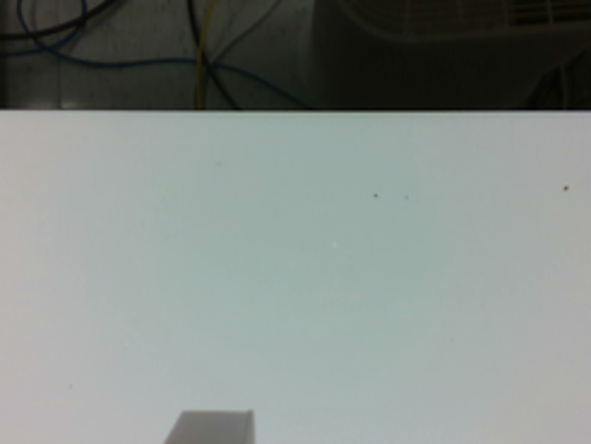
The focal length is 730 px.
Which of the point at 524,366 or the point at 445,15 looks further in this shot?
the point at 445,15

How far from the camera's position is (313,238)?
1.085ft

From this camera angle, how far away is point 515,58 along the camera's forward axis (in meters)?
0.915

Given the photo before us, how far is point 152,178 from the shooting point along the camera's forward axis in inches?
13.00

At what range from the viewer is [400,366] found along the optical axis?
330 millimetres

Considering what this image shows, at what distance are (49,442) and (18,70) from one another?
42.49 inches

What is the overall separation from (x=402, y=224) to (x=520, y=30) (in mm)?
581

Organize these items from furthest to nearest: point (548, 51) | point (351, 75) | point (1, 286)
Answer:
point (351, 75)
point (548, 51)
point (1, 286)

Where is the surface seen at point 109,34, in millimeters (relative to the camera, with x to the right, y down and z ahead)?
(-319, -321, 1279)

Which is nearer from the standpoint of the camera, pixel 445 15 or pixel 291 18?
pixel 445 15

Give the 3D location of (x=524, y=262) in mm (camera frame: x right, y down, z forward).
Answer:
(103, 18, 332)

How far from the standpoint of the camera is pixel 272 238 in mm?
331

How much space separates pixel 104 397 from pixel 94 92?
1.033m

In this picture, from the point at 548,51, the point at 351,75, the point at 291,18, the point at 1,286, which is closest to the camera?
the point at 1,286

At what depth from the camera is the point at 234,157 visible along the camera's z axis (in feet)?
1.085

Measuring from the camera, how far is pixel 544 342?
33.1cm

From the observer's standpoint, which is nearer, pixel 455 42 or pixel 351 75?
pixel 455 42

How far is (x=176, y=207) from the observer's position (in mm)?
330

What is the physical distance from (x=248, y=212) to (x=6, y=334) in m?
0.121

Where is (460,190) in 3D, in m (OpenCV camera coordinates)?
(0.074, -0.014, 0.332)

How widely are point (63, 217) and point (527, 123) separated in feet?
0.693

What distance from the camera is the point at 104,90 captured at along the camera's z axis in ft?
4.206

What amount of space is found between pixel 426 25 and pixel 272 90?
1.606ft
